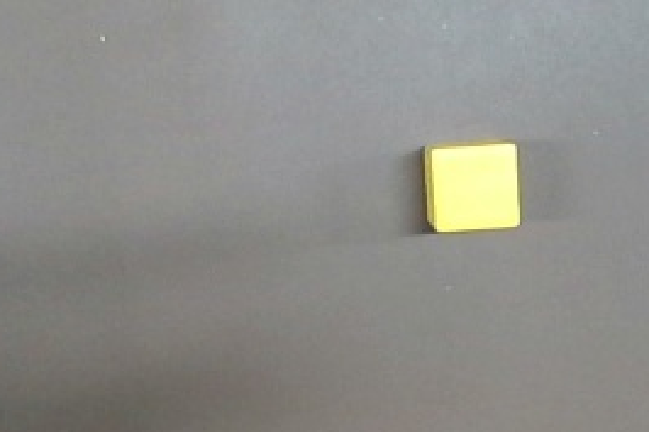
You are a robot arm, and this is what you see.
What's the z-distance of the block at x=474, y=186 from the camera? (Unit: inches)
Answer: 21.9 inches
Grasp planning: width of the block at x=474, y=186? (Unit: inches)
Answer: 2.3 inches
